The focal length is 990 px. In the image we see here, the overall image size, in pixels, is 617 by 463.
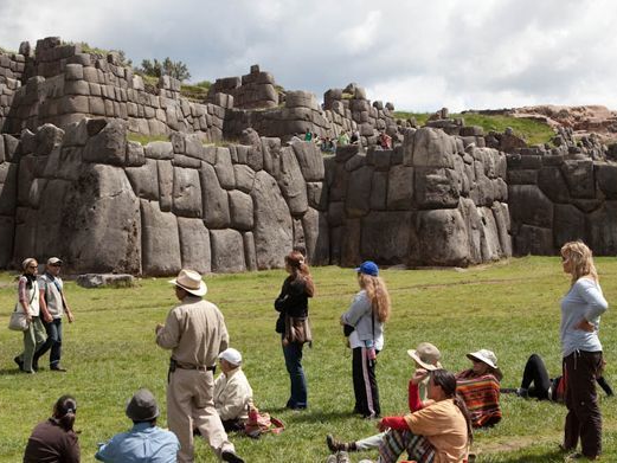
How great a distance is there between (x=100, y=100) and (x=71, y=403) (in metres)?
26.2

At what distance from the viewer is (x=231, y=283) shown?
89.0 feet

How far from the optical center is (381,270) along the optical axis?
32.0 meters

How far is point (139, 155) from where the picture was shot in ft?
90.1

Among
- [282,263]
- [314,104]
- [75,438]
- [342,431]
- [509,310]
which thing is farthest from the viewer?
[314,104]

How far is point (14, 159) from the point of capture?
29.3 metres

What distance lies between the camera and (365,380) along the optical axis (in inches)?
427

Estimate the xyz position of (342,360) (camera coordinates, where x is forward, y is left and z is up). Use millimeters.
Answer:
(15031, -513, -1948)

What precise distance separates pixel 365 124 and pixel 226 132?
388 inches

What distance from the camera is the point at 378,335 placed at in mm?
11054

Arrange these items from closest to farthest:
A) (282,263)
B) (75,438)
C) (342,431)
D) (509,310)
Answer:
(75,438) < (342,431) < (509,310) < (282,263)

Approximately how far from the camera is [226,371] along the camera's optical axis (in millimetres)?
10620

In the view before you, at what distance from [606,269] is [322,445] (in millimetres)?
23293

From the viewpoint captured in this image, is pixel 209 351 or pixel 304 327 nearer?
pixel 209 351

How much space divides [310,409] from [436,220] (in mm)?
21088

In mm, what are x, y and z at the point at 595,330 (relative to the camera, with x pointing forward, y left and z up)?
(9358, -2626, -915)

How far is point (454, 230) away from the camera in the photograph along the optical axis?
1266 inches

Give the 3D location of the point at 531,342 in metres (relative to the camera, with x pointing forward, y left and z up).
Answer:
(16.20, -3.55, -1.78)

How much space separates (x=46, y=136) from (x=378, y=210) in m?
11.2

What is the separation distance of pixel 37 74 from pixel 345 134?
15.0 meters

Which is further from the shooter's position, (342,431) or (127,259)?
(127,259)

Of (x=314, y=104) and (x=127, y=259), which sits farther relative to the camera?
(x=314, y=104)

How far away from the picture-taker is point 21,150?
96.1ft
